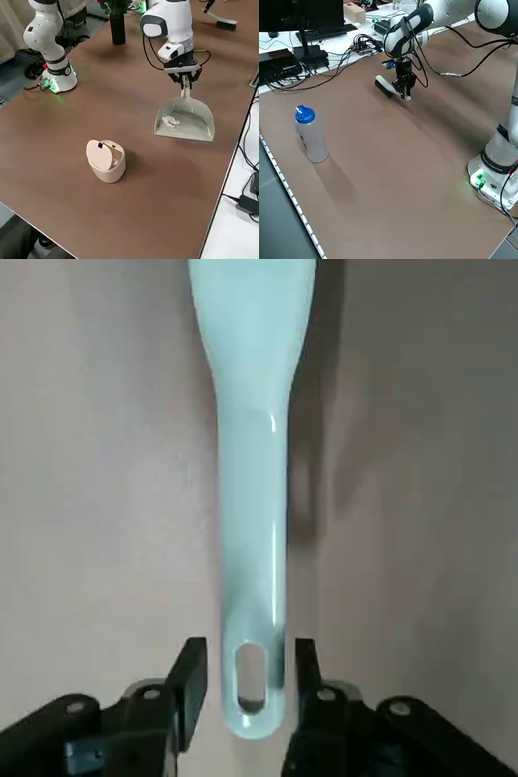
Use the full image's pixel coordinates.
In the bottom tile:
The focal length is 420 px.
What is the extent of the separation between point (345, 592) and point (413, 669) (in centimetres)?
6.9

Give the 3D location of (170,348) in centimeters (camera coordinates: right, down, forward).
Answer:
(-3.5, -6.8, 17.0)

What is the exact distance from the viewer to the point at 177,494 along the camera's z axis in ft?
0.656

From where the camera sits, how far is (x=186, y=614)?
0.762ft

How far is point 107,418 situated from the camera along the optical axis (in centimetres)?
18.6

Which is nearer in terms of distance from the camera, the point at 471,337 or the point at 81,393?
the point at 471,337

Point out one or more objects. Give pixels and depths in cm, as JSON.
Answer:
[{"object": "brush", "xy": [250, 475], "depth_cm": 13.5}]

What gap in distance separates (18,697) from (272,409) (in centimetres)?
26.3

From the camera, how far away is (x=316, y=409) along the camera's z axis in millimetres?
177

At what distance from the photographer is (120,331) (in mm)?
169

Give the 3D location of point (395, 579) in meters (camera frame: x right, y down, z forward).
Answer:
(0.070, 0.031, 0.212)

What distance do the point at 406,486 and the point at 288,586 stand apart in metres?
0.078

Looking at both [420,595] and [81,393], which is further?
[420,595]

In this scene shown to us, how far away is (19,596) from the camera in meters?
0.235

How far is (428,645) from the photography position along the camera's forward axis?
229 mm

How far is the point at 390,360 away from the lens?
0.166 m

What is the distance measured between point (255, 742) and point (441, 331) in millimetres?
262

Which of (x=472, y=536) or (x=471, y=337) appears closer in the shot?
(x=471, y=337)
